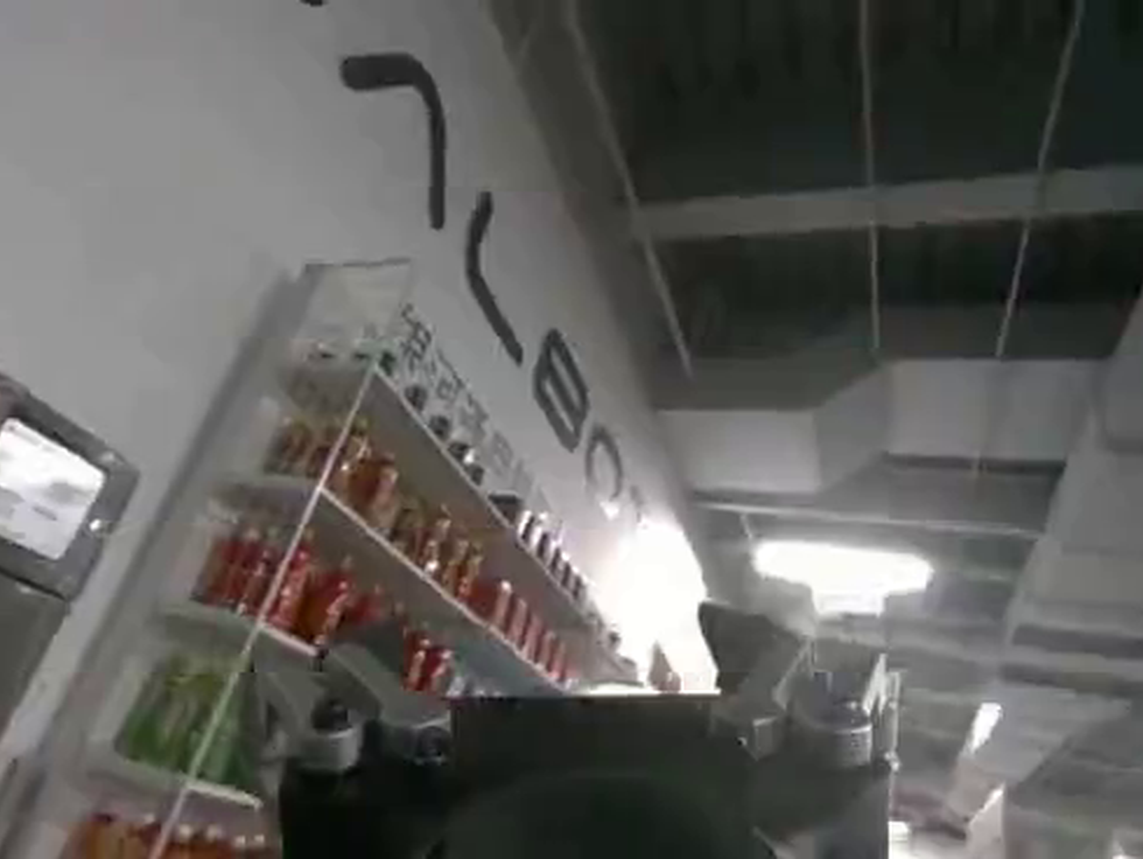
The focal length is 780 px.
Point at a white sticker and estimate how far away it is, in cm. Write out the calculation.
Pixel: (31, 491)
Opposite edges: (5, 535), (58, 445)
Apparent size = √((58 − 5)² + (535 − 445)²) = 104 px
Real size ≈ 8.4 cm
Distance from the camera = focal length × real size ÷ apparent size = 780 × 8.4 ÷ 104 = 63.0 cm
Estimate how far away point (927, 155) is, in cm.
349.8
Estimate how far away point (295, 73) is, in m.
2.046
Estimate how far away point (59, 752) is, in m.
1.522
